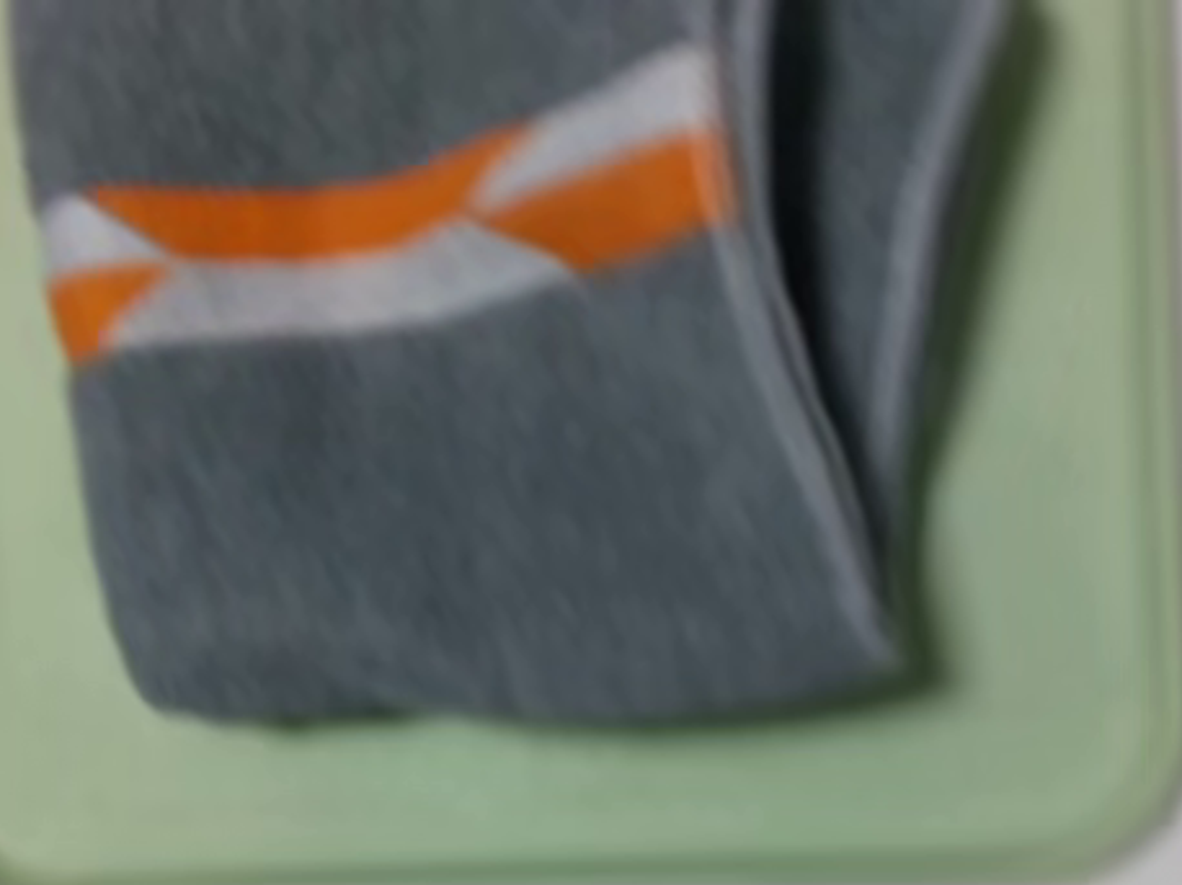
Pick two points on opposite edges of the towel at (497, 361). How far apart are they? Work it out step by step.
True span ~ 17.7 cm
Endpoints: (68, 361), (920, 361)
Span in pixels = 920 - 68 = 852 px
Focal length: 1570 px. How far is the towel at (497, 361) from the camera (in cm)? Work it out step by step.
Distance from the camera = focal length * true span / span in pixels = 1570 * 17.7 / 852 = 32.6 cm
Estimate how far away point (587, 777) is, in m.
0.34
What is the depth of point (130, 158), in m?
0.33
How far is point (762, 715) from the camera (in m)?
0.33
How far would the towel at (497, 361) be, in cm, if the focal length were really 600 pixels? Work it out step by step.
Distance from the camera = focal length * true span / span in pixels = 600 * 17.7 / 852 = 12.5 cm
